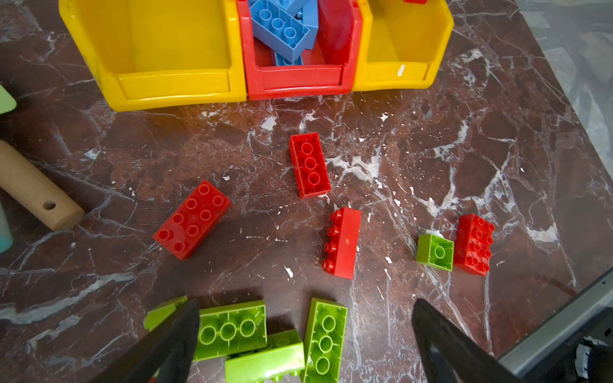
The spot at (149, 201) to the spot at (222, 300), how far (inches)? 4 in
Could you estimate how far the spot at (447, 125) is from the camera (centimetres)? 32 cm
